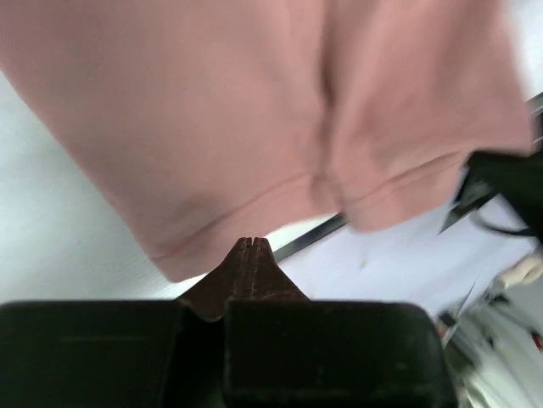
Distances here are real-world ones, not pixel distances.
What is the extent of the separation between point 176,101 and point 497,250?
0.683 m

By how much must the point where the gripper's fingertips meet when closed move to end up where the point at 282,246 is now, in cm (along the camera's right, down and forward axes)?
(1.8, 1.3, 10.6)

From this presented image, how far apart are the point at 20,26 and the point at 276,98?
0.108 meters

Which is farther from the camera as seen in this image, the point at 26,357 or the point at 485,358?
the point at 485,358

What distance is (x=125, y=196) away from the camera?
0.162 metres

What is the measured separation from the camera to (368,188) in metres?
0.200

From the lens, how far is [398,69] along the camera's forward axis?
0.608 ft

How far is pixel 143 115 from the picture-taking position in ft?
0.474

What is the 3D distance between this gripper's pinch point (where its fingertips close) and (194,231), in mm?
56

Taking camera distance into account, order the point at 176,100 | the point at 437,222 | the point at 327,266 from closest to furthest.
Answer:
1. the point at 176,100
2. the point at 327,266
3. the point at 437,222

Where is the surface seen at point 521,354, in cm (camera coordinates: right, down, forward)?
(171.2, 98.4, 220.2)

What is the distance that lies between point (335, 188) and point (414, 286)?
0.348 m

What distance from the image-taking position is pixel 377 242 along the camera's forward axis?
33.0 cm

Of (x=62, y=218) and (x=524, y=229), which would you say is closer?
(x=62, y=218)

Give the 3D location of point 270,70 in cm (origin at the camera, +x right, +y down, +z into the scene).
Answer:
(0.3, -6.7, 16.2)

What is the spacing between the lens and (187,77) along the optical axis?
14.5cm

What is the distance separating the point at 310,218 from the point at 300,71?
0.101 metres

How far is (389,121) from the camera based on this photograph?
193 mm

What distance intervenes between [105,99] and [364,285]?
333 mm

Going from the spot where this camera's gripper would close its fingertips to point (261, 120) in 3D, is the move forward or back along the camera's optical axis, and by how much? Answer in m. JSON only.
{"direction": "forward", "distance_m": 0.028}

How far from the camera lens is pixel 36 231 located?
15.1 cm

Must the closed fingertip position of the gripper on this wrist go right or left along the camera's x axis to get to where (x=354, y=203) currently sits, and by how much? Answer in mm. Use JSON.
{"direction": "right", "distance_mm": 61}

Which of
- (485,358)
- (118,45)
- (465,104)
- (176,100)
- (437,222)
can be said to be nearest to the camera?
(118,45)

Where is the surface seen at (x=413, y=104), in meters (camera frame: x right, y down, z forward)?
(0.084, -0.058, 0.188)

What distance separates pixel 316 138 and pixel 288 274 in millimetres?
123

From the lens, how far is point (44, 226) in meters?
0.152

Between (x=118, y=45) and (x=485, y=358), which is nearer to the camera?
(x=118, y=45)
